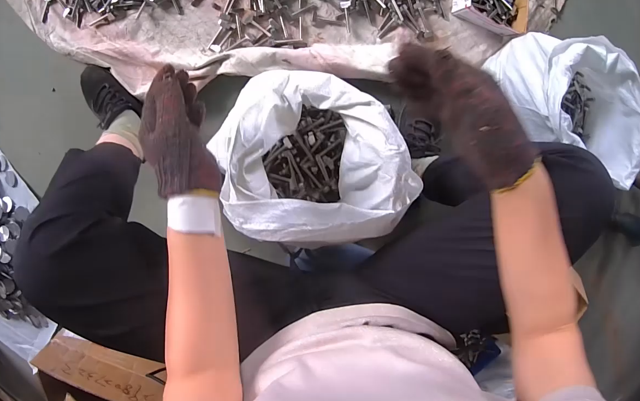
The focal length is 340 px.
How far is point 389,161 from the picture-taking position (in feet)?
1.26

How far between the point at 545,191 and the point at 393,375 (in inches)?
7.85

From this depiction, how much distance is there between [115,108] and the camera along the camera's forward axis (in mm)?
472

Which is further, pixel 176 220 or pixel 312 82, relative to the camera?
pixel 312 82

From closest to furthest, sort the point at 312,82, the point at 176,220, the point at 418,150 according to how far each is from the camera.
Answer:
the point at 176,220, the point at 312,82, the point at 418,150

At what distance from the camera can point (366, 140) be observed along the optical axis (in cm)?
39.8

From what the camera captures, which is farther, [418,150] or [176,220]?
[418,150]

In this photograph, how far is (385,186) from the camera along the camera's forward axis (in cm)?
41.2

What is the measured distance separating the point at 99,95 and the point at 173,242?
0.41 metres

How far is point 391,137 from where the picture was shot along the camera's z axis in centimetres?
37.5

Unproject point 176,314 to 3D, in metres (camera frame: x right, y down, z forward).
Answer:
(-0.134, 0.110, 0.285)

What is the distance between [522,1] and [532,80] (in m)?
0.25

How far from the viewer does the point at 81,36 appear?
50.1cm

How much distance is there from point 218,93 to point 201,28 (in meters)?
0.13

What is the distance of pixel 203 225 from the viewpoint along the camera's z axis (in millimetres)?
293

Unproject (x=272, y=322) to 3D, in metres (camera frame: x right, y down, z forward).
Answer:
(-0.054, 0.142, 0.370)

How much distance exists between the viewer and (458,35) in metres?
0.60

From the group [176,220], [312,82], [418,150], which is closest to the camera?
[176,220]

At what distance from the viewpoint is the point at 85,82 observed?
49.9cm

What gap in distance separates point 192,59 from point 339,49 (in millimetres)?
272

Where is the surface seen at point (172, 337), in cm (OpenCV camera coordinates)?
(-13.9, 13.5, 28.3)

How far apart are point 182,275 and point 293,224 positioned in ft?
0.54
